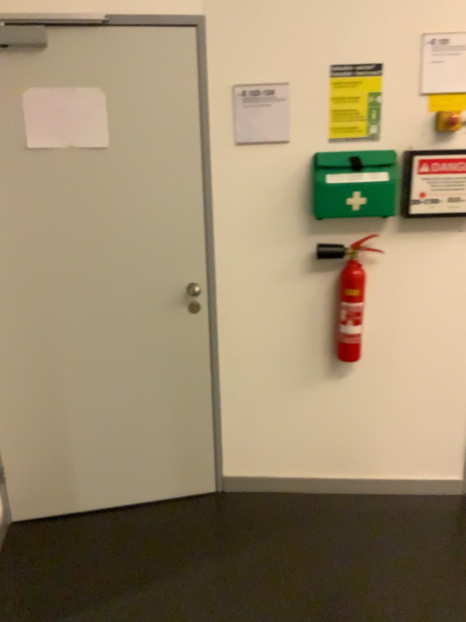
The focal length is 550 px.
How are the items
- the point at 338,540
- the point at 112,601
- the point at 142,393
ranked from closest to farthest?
the point at 112,601, the point at 338,540, the point at 142,393

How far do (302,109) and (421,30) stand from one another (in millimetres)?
504

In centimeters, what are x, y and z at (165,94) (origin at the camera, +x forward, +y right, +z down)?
(212, -26, -84)

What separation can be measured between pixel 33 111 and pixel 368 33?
1279mm

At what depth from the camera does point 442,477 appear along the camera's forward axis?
2543mm

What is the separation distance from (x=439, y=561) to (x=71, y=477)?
161cm

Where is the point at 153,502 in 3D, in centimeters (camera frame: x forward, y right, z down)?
(258, -38, 90)

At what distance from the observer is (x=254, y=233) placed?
229cm

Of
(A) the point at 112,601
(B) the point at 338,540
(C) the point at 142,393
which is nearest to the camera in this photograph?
(A) the point at 112,601

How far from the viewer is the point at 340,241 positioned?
2262mm

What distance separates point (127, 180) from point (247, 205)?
49 centimetres

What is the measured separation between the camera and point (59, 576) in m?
2.11

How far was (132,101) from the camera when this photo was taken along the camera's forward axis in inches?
83.6

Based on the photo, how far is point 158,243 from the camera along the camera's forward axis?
2281 millimetres

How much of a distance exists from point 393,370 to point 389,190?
79 cm

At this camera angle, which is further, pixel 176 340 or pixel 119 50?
pixel 176 340

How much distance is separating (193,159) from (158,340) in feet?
2.57

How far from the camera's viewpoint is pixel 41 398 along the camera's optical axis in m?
2.44

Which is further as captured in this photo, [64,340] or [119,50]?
[64,340]

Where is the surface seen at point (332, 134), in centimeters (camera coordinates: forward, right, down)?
(215, 39, -69)

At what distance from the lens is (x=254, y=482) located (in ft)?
8.57

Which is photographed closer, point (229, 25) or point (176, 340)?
point (229, 25)

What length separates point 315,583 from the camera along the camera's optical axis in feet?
6.71
